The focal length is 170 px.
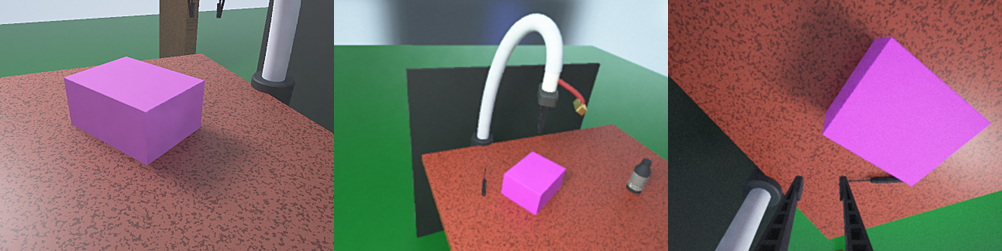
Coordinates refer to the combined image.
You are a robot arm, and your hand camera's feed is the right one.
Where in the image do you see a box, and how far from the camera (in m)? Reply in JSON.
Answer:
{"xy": [900, 114], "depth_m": 0.210}

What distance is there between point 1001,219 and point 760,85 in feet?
7.634

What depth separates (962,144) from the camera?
0.742ft

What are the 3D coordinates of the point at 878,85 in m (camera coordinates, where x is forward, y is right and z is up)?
(0.196, 0.048, 0.044)

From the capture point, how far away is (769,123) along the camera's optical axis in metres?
0.310

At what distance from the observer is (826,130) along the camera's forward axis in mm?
220

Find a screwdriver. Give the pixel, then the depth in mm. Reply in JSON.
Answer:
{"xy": [881, 180], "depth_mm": 350}

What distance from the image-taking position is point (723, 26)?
9.76 inches

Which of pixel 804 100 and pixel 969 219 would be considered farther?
pixel 969 219

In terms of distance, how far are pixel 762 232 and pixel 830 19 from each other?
0.622 metres

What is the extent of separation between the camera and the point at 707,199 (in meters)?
0.428

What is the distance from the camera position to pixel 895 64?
186 millimetres

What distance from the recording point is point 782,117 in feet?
1.002

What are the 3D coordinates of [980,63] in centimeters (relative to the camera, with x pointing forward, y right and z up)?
(26.4, 21.9, 9.2)

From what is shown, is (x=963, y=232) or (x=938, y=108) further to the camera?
(x=963, y=232)

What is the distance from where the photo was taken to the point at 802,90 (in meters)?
0.284

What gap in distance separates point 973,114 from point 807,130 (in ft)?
0.812

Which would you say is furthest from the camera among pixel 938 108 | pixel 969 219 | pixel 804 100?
pixel 969 219

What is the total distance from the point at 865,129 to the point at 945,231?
6.823 feet
